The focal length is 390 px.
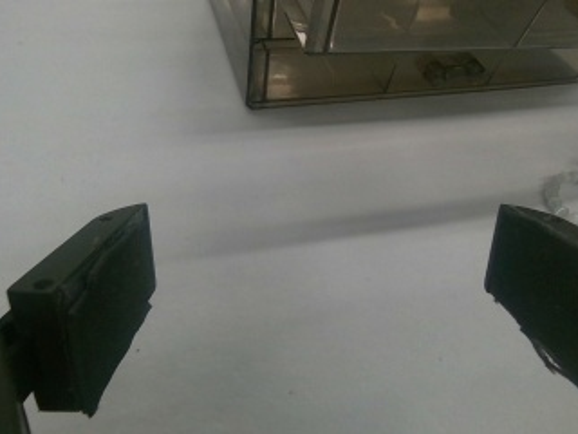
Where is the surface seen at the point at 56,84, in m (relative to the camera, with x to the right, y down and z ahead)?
(-0.124, -0.071, 0.205)

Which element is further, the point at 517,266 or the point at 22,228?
the point at 22,228

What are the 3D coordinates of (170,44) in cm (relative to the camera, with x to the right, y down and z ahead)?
(-7.3, -10.6, 23.9)

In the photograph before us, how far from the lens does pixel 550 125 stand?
0.236 meters

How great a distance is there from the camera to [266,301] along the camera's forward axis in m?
0.145

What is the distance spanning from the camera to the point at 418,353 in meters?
0.140

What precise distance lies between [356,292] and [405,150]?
90 millimetres

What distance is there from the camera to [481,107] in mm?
238

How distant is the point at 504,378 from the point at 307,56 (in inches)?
6.33

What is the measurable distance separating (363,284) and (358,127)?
0.312ft

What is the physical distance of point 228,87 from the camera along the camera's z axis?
0.220m

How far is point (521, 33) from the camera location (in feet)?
0.446

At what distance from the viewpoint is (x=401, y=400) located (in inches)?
5.09

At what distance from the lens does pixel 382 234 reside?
17.1 centimetres

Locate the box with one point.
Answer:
(423,55)

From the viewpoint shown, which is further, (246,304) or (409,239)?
(409,239)

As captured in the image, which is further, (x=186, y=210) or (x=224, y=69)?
(x=224, y=69)

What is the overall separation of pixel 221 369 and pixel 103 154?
11.4 centimetres
